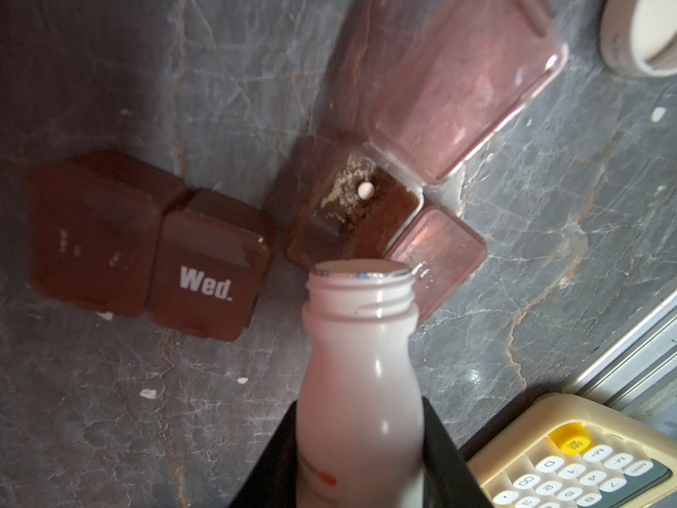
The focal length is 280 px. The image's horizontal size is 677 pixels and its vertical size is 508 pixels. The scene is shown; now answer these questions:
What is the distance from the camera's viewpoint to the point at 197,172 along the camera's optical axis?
0.095m

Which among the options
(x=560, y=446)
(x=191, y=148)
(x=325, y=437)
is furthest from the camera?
(x=560, y=446)

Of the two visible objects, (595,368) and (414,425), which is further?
(595,368)

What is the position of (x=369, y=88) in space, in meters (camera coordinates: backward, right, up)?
(-0.086, 0.010, 0.047)

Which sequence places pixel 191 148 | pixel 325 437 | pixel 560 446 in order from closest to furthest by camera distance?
1. pixel 325 437
2. pixel 191 148
3. pixel 560 446

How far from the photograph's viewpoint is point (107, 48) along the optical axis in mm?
79

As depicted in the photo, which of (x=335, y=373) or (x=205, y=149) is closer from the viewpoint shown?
(x=335, y=373)

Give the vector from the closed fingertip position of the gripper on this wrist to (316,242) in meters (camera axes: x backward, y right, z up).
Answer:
(0.000, -0.013, 0.054)

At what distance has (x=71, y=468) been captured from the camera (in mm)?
167

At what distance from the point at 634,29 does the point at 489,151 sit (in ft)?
0.144

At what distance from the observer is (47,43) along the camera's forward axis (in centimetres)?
7.8

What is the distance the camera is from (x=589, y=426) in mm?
150

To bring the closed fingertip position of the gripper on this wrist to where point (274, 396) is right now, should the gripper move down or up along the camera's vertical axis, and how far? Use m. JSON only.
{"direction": "down", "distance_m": 0.019}

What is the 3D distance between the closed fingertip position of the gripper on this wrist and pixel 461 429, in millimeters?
125

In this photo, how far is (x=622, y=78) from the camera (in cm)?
8.7

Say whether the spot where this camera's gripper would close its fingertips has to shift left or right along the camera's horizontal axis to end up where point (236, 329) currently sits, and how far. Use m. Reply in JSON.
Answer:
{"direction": "left", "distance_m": 0.039}

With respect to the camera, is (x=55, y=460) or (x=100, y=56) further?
(x=55, y=460)

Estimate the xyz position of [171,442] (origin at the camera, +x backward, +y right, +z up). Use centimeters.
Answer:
(-16.3, -9.0, -9.6)

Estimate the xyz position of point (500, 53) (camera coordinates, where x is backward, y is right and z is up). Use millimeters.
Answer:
(-58, 34, 39)

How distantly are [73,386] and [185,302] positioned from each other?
9.6 cm

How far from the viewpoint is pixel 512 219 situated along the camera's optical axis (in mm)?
109

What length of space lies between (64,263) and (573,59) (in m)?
0.159

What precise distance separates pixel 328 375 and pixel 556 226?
0.110 metres

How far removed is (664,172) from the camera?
0.103m

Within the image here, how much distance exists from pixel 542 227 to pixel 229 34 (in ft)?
0.415

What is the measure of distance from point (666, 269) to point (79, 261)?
0.232m

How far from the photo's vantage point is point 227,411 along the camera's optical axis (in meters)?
0.154
